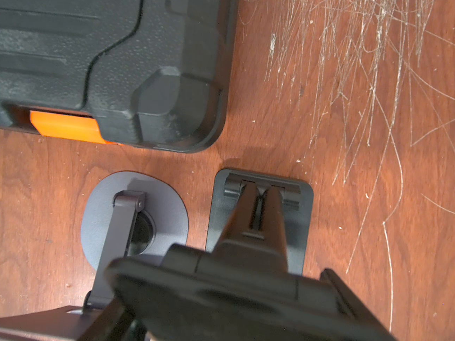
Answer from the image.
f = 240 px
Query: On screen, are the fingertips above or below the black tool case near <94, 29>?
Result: below
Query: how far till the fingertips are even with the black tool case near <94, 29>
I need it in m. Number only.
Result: 0.049
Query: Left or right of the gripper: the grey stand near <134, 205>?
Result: left
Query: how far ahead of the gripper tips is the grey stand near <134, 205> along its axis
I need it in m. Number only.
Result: 0.071
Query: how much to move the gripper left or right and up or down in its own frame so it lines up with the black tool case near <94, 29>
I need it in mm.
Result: left 61, up 86
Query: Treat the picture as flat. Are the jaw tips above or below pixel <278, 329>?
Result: above
